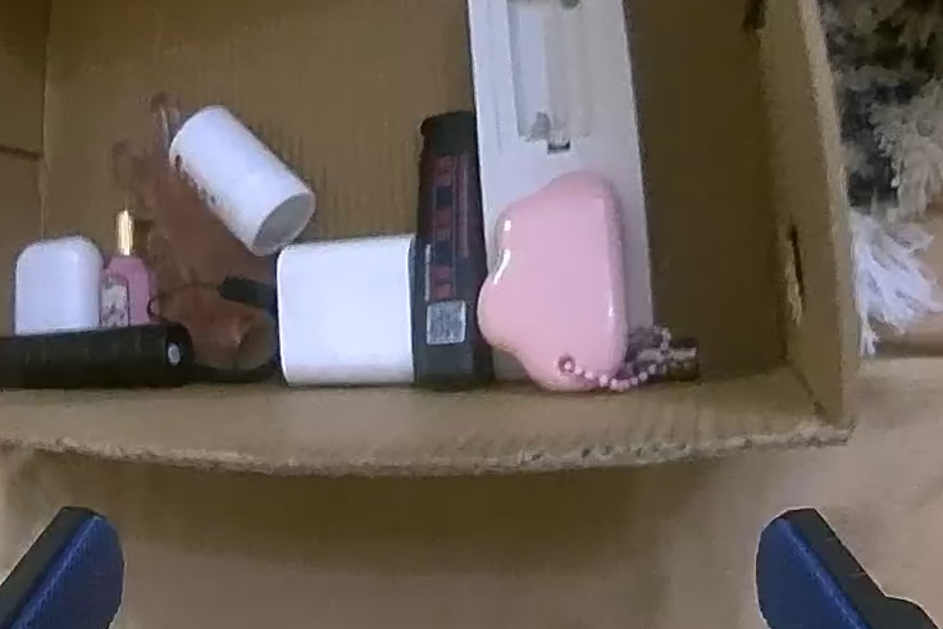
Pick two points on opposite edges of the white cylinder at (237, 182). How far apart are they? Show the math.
Real size ≈ 2.6 cm
Edge pixels: (212, 208), (270, 150)
Size in pixels = sqrt((270 - 212)^2 + (208 - 150)^2) = 82 px
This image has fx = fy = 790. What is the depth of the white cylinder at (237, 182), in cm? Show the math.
Depth = focal length * real size / size in pixels = 790 * 2.6 / 82 = 25.0 cm
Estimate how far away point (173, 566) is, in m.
0.236
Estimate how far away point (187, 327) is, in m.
0.250
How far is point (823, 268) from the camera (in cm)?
12.5
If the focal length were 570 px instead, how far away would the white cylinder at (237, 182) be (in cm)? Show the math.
Depth = focal length * real size / size in pixels = 570 * 2.6 / 82 = 18.1 cm
